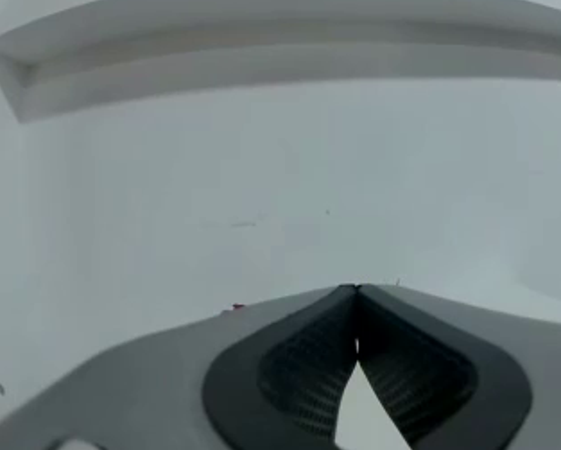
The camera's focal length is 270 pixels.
[request] Compute the depth of the spot at x=547, y=280 in camera coordinates. [cm] Roughly is fine. Don't use digits.
[reply] fifty-eight centimetres
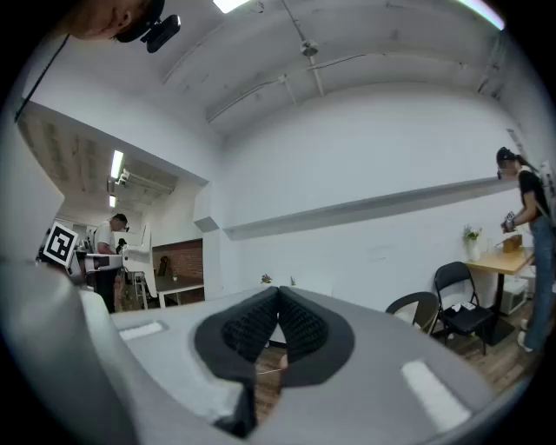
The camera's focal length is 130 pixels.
[request] Compute the depth of the spot at x=166, y=175 in camera coordinates. [cm] Roughly is fine. Don't use digits.
[reply] two hundred seventy-eight centimetres
